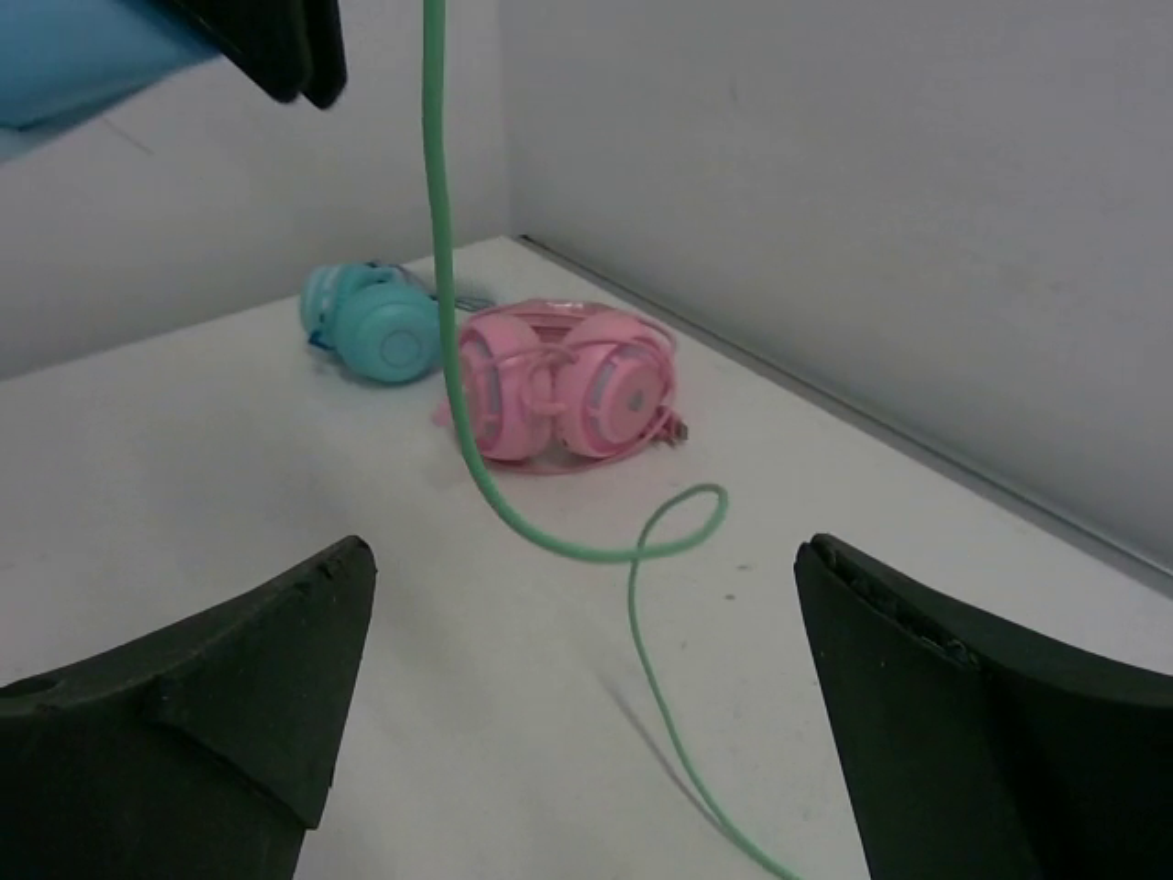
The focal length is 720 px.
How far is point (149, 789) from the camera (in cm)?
7.3
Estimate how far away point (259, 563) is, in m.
0.454
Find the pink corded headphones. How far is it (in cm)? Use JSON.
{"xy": [576, 374], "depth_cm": 47.5}
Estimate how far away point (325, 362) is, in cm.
64.7
